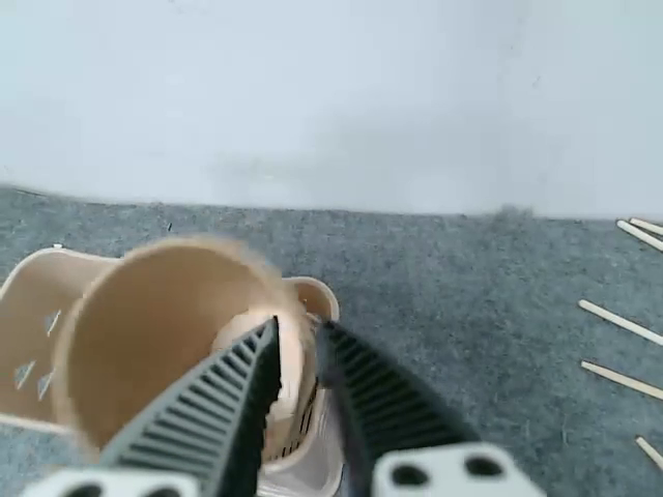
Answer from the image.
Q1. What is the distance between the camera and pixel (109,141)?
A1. About 15.7 inches.

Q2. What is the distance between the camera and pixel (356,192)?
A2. About 16.4 inches.

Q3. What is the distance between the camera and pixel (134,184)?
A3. About 17.6 inches.

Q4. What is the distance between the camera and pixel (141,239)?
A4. About 16.3 inches.

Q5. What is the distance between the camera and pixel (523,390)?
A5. About 12.8 inches.

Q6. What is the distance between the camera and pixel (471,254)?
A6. About 15.1 inches.

